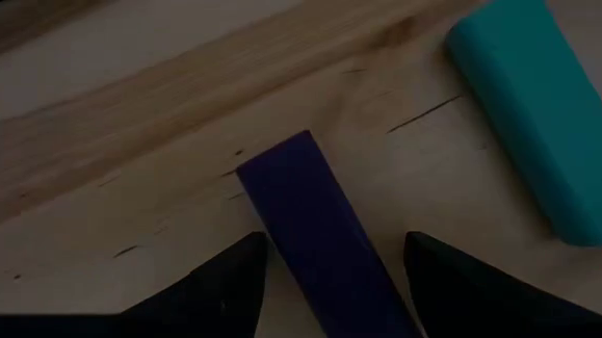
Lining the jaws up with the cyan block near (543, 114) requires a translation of 5.6 centimeters to the right and 4.3 centimeters up.
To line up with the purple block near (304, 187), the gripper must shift left.
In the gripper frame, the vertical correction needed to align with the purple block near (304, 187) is 2.4 centimeters up.
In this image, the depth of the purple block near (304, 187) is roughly 9.2 centimeters.
